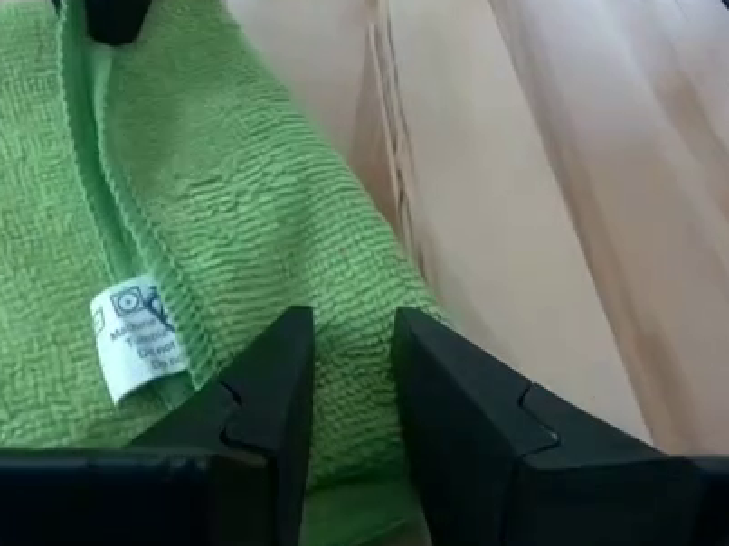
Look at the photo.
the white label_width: 14 mm
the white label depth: 106 mm
